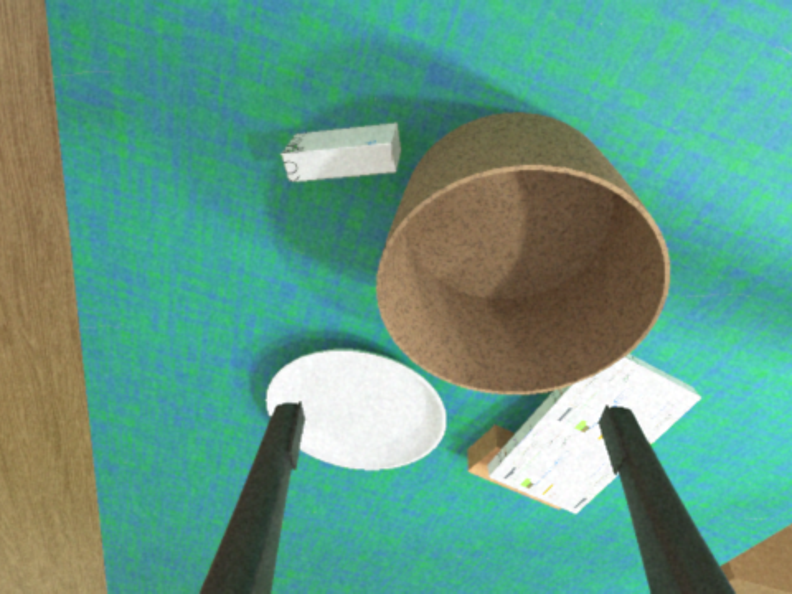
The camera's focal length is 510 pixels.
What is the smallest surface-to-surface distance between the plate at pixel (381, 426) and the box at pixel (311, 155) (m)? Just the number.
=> 0.15
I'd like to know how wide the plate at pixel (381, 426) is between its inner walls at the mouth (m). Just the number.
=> 0.15
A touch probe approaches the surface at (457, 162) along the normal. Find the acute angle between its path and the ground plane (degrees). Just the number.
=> 3
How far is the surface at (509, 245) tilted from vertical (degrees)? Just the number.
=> 90
